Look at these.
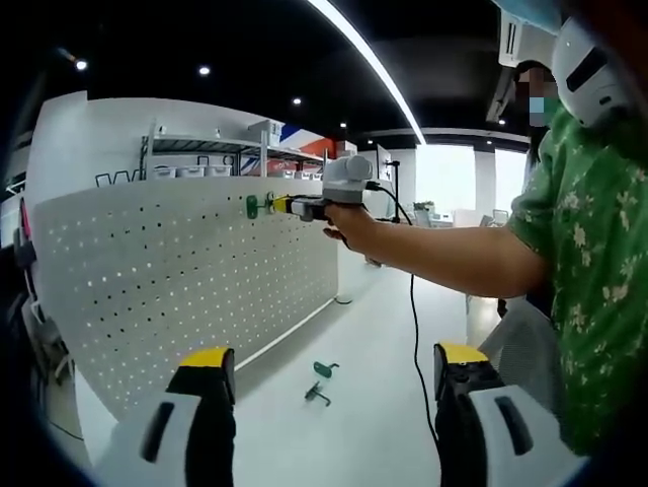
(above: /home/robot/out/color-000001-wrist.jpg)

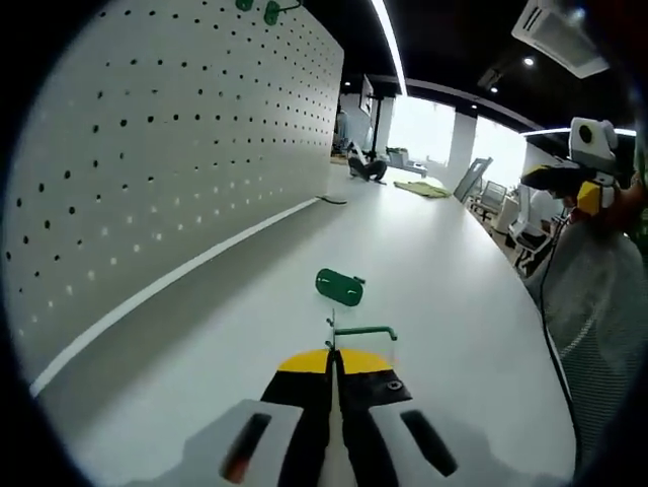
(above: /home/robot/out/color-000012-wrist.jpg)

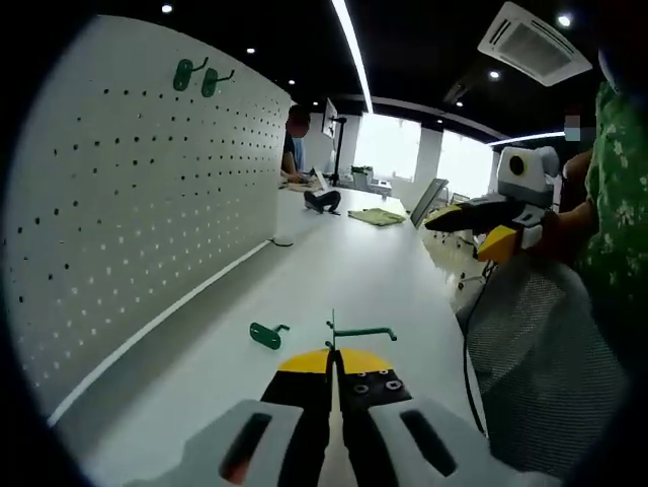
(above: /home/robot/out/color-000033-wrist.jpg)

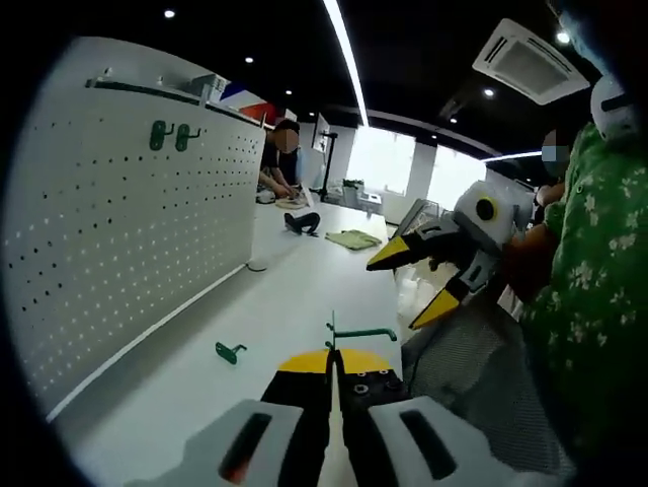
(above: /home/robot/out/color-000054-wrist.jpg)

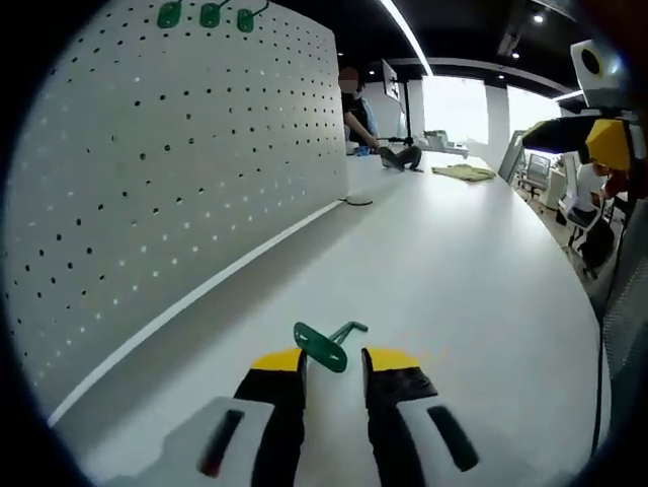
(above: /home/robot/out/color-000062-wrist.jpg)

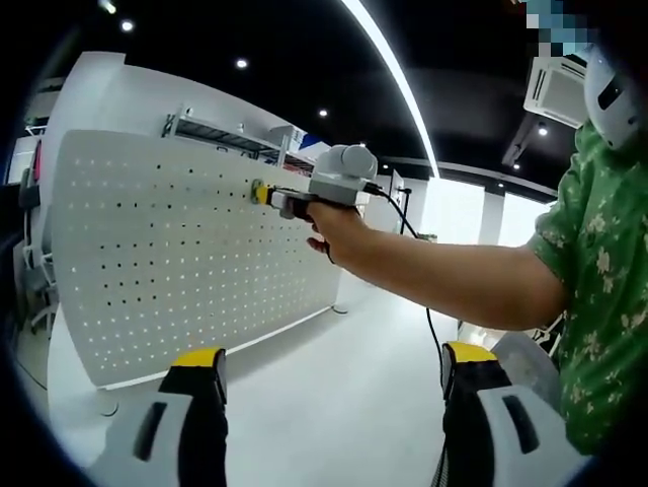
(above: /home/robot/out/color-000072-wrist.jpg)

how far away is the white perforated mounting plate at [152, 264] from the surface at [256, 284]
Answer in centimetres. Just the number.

21.4

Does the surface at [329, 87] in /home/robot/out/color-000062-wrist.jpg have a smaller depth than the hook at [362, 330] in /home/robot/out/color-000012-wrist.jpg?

no

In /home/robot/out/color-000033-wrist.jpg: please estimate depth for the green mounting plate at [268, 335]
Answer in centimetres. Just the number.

22.5

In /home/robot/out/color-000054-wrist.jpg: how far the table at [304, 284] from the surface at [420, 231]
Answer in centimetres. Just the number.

38.1

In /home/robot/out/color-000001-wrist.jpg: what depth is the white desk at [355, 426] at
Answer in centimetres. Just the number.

24.7

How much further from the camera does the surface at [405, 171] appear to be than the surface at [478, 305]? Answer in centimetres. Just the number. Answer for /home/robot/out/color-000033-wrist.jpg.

494.0

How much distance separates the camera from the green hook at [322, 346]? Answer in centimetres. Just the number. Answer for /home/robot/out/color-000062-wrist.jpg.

12.0

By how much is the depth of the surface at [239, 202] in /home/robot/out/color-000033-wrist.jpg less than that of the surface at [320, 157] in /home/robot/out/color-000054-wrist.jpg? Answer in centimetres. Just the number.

184.3

